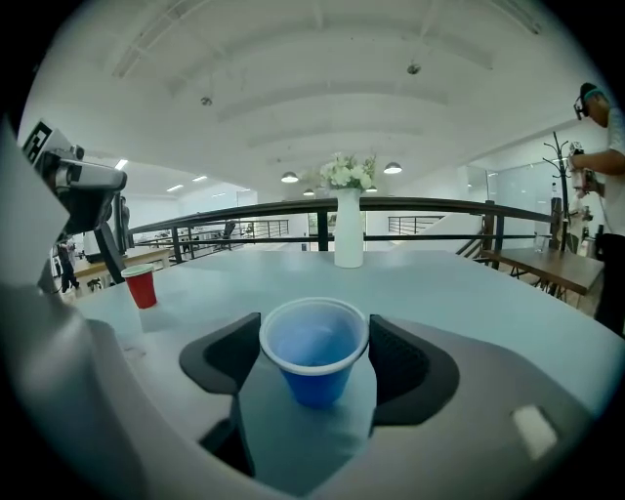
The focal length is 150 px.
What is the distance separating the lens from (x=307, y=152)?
15.512 ft

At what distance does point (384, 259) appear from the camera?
527 mm

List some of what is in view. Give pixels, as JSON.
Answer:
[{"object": "blue cup", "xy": [313, 350]}]

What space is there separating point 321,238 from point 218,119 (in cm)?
423.0

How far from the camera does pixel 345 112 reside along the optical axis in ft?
9.328

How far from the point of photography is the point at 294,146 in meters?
4.348

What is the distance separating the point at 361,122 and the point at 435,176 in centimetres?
259.7

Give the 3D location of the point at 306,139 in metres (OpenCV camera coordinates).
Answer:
(-0.211, -3.252, 3.971)

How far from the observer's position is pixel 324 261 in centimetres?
54.7

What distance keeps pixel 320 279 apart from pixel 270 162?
20.083 ft

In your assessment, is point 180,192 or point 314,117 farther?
point 180,192

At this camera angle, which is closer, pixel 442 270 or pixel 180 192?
pixel 442 270

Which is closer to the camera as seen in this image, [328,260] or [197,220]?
[328,260]

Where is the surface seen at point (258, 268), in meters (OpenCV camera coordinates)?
(-0.196, 0.083, 0.509)

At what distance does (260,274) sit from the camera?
0.446 metres

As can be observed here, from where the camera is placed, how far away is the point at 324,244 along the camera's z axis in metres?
0.901

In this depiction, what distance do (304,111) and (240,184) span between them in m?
2.780

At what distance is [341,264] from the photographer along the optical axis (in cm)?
46.6
